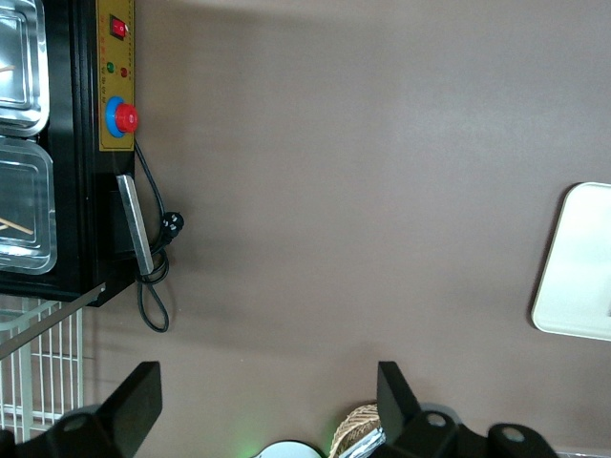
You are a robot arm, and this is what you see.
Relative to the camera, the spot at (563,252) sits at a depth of 0.59 m.
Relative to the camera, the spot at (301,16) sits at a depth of 0.55 m.
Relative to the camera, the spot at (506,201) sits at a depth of 0.59 m.
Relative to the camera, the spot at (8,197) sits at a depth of 0.49 m.
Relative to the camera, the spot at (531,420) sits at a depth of 0.66 m.
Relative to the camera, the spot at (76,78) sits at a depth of 0.45 m.
